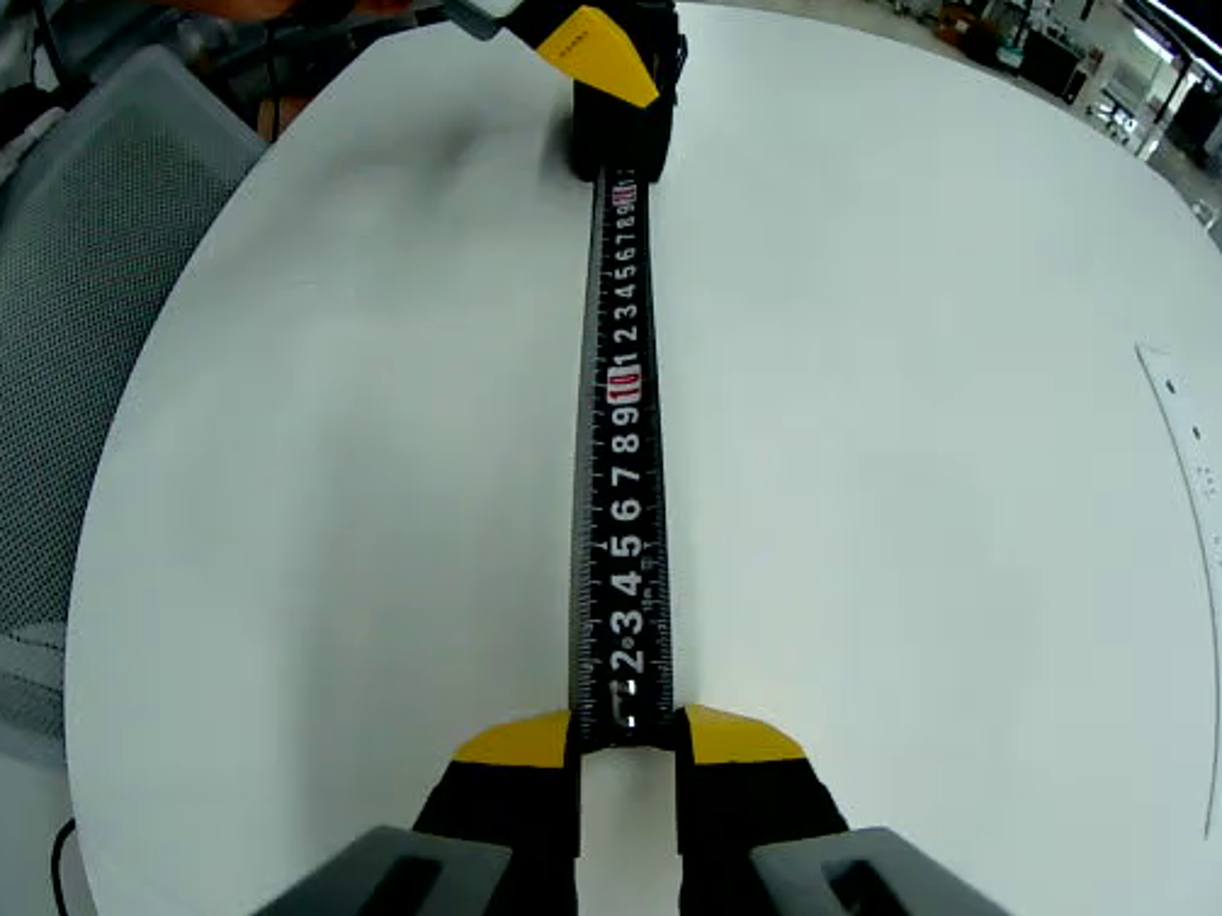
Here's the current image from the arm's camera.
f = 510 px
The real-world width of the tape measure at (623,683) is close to 23 millimetres.
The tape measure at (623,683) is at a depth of 113 millimetres.
